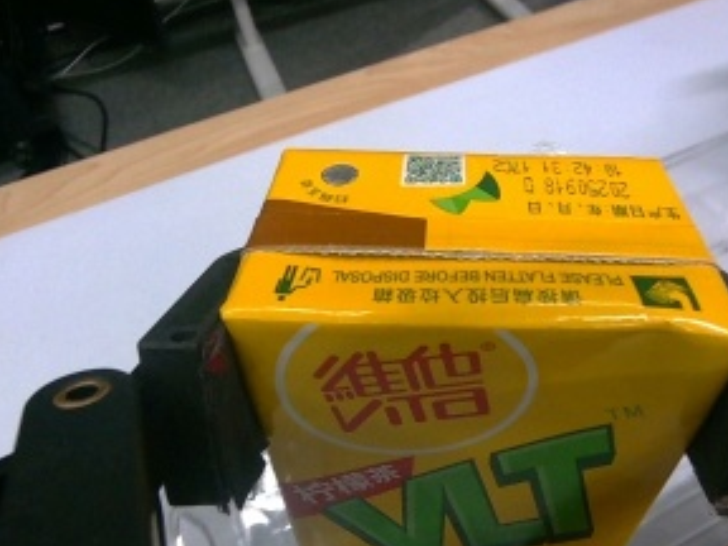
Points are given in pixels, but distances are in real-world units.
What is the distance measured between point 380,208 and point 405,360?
0.98 inches

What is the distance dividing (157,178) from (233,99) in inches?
47.55

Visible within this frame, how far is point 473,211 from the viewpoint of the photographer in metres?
0.08

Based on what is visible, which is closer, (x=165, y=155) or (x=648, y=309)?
(x=648, y=309)

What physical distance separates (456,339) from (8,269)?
304 mm

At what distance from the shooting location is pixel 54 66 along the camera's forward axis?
1.68m

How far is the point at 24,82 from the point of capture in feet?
4.56

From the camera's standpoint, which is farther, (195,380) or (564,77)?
(564,77)

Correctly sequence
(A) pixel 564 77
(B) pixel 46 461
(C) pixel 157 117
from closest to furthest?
(B) pixel 46 461 → (A) pixel 564 77 → (C) pixel 157 117

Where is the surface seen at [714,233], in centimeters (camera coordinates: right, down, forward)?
(16.9, -1.9, 25.2)

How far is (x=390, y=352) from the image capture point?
7.1 centimetres

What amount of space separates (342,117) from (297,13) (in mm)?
1541

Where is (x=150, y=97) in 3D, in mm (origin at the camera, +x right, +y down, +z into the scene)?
(-581, -482, 1541)

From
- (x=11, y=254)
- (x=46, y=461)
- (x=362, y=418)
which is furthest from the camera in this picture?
(x=11, y=254)

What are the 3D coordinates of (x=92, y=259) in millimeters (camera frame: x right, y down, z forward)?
(-141, -7, 297)

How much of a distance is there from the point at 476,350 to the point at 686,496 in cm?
16.7

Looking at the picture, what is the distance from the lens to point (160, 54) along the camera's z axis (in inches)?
65.87

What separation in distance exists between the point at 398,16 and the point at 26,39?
41.33 inches

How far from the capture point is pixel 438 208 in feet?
0.27

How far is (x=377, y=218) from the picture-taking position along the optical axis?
0.271 feet

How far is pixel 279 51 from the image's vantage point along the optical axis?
1.60m

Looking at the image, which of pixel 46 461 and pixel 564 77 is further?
pixel 564 77

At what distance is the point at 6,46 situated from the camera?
55.42 inches
